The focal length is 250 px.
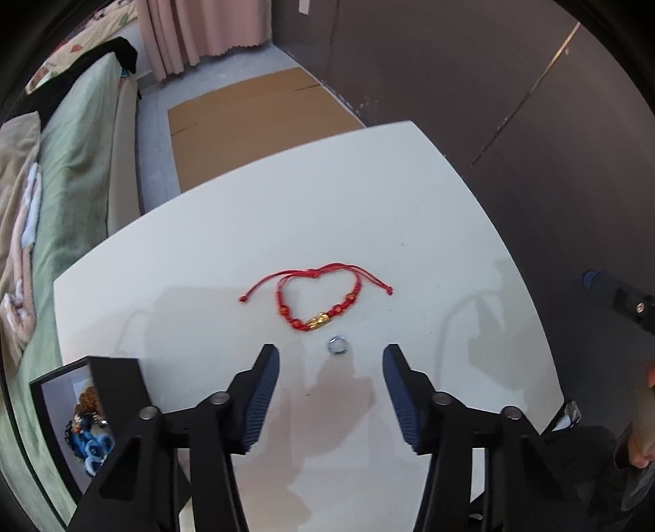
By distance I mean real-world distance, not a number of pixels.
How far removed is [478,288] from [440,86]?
23.08 inches

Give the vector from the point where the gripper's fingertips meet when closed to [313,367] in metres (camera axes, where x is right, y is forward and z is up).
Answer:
(-0.011, 0.032, -0.021)

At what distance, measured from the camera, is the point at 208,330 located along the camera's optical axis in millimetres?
161

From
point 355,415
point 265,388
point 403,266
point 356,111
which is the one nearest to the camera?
point 265,388

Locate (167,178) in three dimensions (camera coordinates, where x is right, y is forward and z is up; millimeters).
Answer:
(-558, 678, 366)

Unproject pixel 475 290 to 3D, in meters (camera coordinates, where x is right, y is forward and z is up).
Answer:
(0.123, 0.187, -0.005)

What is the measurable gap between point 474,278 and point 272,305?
0.17 metres

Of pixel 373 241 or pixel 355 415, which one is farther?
pixel 373 241

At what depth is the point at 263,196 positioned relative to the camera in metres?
0.19

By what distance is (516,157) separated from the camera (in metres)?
0.39

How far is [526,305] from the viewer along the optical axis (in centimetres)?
18.8

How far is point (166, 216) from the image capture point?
7.03 inches

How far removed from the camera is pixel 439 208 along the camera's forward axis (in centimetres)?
20.3

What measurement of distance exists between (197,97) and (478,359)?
1334 mm

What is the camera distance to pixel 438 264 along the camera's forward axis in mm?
190

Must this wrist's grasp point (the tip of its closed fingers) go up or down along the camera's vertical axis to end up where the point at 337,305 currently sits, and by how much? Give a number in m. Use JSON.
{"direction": "up", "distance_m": 0.021}

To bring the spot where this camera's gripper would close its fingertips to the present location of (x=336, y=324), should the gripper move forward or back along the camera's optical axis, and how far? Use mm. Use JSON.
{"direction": "forward", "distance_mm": 41}

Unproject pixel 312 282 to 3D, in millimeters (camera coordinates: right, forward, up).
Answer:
(-12, 178, 2)

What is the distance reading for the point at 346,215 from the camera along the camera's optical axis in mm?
193

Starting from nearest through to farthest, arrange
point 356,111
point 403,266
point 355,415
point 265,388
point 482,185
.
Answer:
point 265,388
point 355,415
point 403,266
point 482,185
point 356,111

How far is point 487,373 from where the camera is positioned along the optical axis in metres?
0.17

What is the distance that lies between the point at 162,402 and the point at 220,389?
0.05 m

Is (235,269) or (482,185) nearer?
(235,269)

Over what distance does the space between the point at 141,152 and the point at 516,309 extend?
119.9 cm

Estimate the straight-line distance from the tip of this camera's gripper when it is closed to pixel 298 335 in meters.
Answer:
0.04

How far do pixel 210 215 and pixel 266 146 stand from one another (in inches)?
27.74

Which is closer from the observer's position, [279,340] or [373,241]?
[279,340]
